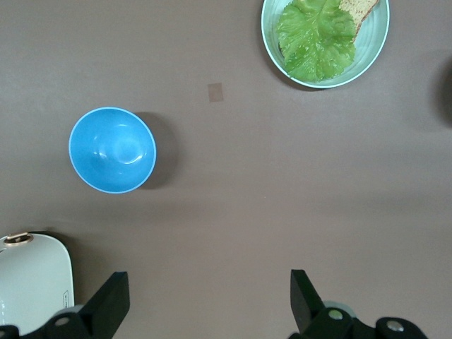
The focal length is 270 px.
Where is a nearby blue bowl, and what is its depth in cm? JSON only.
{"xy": [112, 150], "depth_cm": 46.6}
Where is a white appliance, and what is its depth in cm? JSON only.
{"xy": [32, 279], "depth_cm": 41.2}
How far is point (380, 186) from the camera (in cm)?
49.1
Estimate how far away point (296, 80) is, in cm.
43.1
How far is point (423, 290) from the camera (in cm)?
53.1
